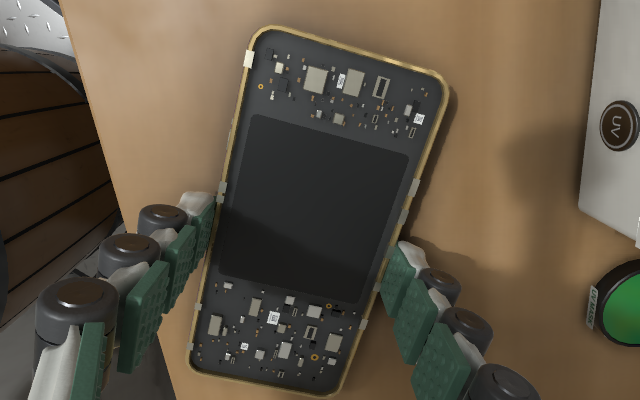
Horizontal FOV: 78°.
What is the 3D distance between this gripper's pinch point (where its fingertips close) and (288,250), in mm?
14

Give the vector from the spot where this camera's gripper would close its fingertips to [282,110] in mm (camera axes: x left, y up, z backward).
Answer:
(6, 55, 6)

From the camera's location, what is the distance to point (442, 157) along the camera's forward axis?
0.541 ft

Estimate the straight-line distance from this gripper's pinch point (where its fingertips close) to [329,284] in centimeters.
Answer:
2.5

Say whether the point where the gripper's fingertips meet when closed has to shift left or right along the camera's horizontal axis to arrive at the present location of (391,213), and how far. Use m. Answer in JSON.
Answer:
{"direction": "right", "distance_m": 0.035}

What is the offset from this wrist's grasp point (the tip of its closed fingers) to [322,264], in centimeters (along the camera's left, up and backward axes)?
(-0.8, -0.4, -1.5)

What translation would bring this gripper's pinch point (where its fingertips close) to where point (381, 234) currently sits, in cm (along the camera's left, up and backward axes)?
(-3.2, 0.9, -1.1)

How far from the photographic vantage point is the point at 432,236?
0.580ft

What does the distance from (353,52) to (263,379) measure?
0.478 feet

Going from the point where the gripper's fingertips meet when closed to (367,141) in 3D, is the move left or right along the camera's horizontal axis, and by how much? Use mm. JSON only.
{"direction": "right", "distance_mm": 25}

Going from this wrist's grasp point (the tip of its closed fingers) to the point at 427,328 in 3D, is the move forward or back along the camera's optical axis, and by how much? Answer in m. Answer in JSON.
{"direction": "back", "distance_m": 0.027}

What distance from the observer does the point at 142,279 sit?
9.4cm

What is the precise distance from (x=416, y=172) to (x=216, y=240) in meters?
0.08

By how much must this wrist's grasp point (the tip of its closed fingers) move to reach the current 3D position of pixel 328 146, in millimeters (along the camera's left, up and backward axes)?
(-10, 43, 2)

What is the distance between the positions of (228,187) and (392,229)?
66 mm

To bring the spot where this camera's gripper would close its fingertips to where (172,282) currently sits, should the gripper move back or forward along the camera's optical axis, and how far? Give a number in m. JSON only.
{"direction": "back", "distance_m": 0.034}

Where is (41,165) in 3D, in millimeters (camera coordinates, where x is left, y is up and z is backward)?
(323, 40, -459)

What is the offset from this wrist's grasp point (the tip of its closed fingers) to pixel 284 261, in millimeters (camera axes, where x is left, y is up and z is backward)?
(7, -2, -14)

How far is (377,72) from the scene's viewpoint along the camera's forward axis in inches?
5.44

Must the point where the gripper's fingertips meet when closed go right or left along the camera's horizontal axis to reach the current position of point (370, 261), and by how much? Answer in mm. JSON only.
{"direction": "right", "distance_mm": 28}
